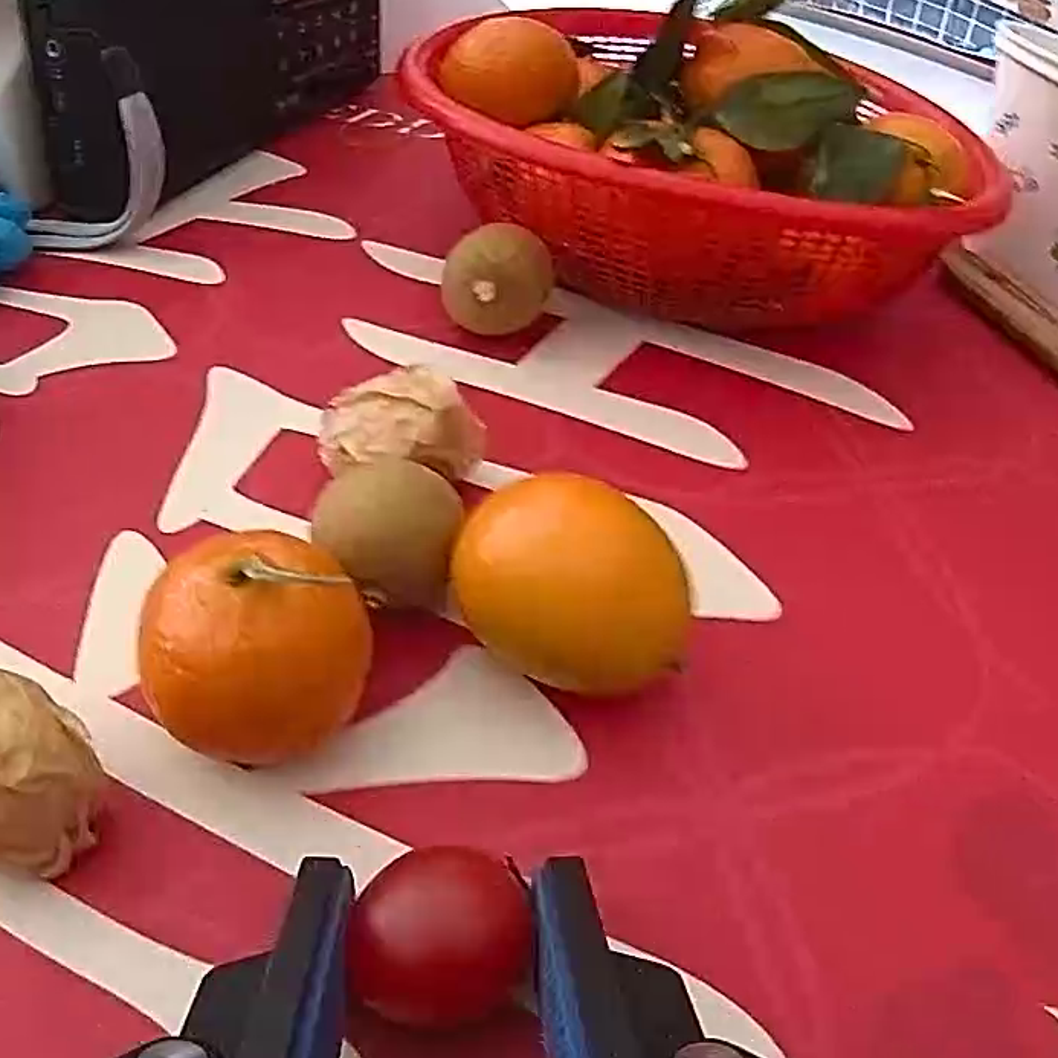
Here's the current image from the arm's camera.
- closer: the black radio at [251, 17] or the red cherry tomato at [446, 925]: the red cherry tomato
- the kiwi at [496, 278] → the red cherry tomato at [446, 925] length: 15 centimeters
